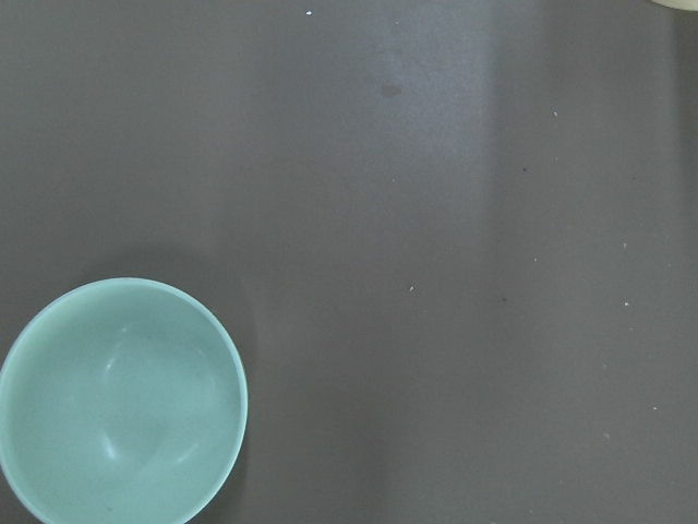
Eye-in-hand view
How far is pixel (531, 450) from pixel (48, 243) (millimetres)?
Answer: Somewhere around 336mm.
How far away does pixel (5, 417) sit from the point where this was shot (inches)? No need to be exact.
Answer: 10in.
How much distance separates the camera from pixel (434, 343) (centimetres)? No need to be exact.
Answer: 32cm or so.
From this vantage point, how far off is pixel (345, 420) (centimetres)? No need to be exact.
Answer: 31cm or so.
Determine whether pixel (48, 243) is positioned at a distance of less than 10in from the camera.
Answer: no
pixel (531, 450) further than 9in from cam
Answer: yes
